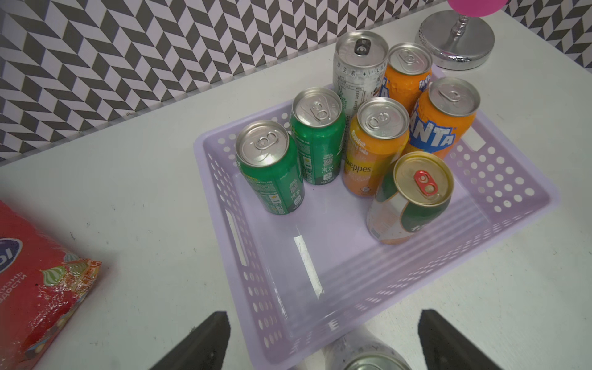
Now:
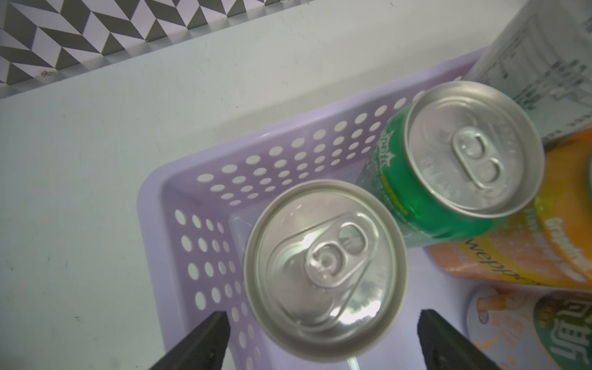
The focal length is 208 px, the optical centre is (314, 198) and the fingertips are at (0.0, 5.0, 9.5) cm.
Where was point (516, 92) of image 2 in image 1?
[337, 89]
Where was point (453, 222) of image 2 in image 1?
[311, 131]
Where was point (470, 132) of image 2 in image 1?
[317, 103]
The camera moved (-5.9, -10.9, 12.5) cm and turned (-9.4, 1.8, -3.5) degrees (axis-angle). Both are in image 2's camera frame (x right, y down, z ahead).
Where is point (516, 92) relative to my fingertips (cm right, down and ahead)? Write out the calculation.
Match in image 1: (337, 89)
Lens distortion: small
Corrected for the turn = (337, 89) rotated by (9.4, -1.8, 3.5) degrees = (341, 43)
Shift in x = 341 - 516 = -175 px
Pixels from centre = 341 - 314 = 27 px
Depth = (focal length · move right - pixels from centre · move ahead) / shift = (208 · (-5.9) - 27 · 12.5) / (-175) = (-1227.2 - 337.5) / (-175) = -1564.7 / (-175) = 8.9 cm
Right of the camera ≈ 8.6 cm
Down from the camera ≈ -4.4 cm
From the fingertips = (right, down, depth) - fingertips = (8.6, -4.4, 8.9) - (0.0, 5.0, 9.5) = (8.6, -9.4, -0.6) cm
Between the fingers? no
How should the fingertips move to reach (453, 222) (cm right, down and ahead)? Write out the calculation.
Match in image 1: (311, 131)
Lens distortion: small
Corrected for the turn = (311, 131) rotated by (9.4, -1.8, 3.5) degrees = (309, 91)
Shift in x = 309 - 453 = -144 px
Pixels from centre = 309 - 314 = -5 px
Depth = (focal length · move right - pixels from centre · move ahead) / shift = (208 · (-5.9) - (-5) · 12.5) / (-144) = (-1227.2 - (-62.5)) / (-144) = -1164.7 / (-144) = 8.1 cm
Right of the camera = (x - centre x) · depth / focal length = (453 - 314) · 8.1 / 208 = 5.4 cm
Down from the camera = (y - centre y) · depth / focal length = (222 - 198) · 8.1 / 208 = 0.9 cm
From the fingertips = (right, down, depth) - fingertips = (5.4, 0.9, 8.1) - (0.0, 5.0, 9.5) = (5.4, -4.1, -1.4) cm
Between the fingers? no
